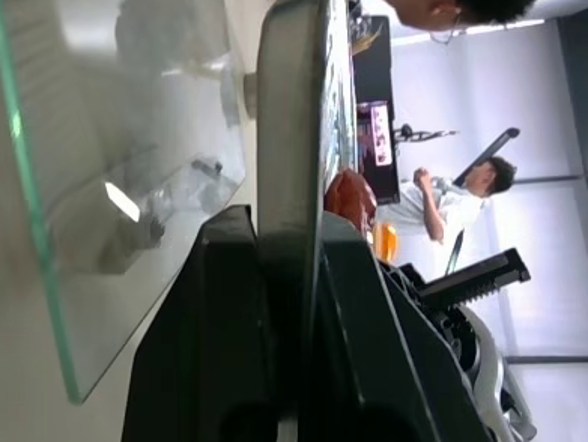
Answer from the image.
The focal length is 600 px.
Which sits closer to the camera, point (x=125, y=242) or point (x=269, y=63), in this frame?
point (x=269, y=63)
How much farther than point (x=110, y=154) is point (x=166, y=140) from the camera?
0.049 meters
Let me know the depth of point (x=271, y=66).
0.071 meters
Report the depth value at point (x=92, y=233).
0.206 meters
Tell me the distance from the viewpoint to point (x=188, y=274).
0.073 meters
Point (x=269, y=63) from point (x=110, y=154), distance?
0.163 meters
